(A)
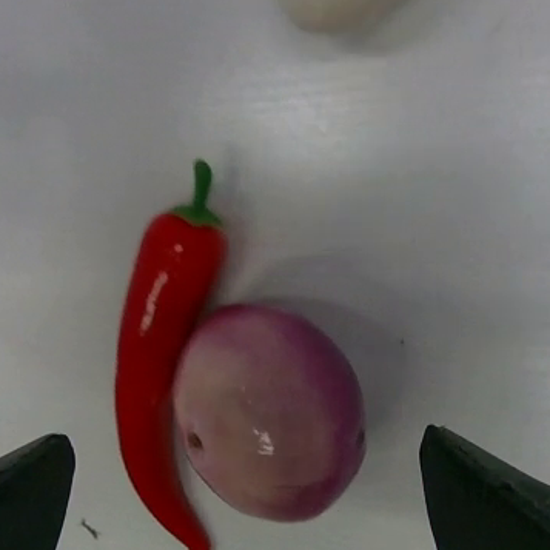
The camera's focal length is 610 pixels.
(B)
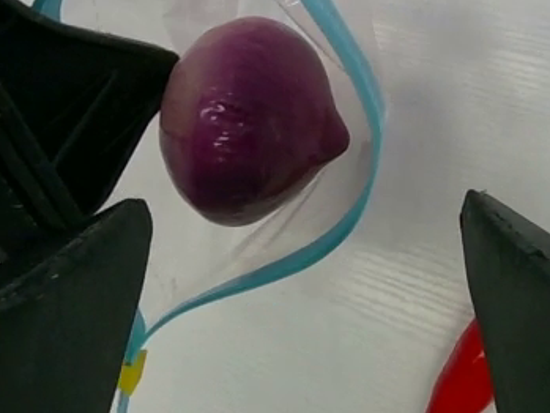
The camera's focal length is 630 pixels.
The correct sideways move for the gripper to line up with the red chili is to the right.
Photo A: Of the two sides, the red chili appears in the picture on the left.
